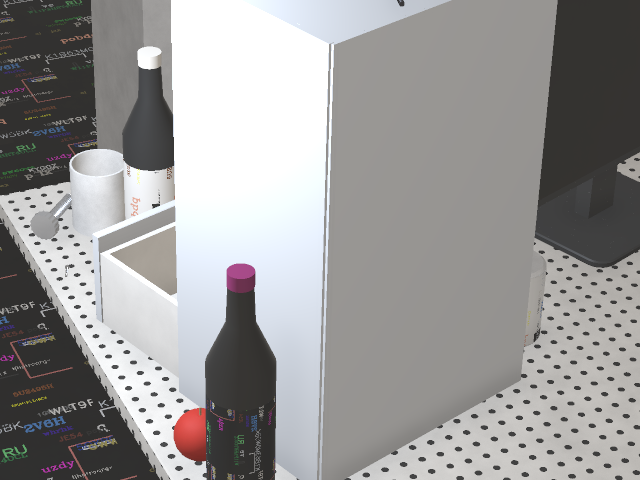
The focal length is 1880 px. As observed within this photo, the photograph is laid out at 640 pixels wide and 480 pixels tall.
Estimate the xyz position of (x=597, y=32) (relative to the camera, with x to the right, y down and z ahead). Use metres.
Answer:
(0.357, -0.267, 2.421)

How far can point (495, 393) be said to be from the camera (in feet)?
7.465

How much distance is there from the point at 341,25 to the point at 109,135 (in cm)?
220.2

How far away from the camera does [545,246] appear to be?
101.05 inches

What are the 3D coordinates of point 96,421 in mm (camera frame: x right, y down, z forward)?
(-407, 331, 3429)

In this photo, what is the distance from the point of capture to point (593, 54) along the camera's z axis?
2.435m

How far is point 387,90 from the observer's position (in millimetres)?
1901

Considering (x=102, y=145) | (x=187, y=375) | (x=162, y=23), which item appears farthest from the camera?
(x=102, y=145)

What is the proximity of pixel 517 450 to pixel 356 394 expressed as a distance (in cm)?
22.8

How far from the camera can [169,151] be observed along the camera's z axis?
2.413m

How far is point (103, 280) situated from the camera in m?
2.336

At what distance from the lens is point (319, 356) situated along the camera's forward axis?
2.015 metres

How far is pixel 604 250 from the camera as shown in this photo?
8.341 feet

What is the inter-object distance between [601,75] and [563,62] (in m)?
0.098

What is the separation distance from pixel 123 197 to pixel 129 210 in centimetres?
8.8

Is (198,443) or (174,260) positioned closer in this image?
(198,443)
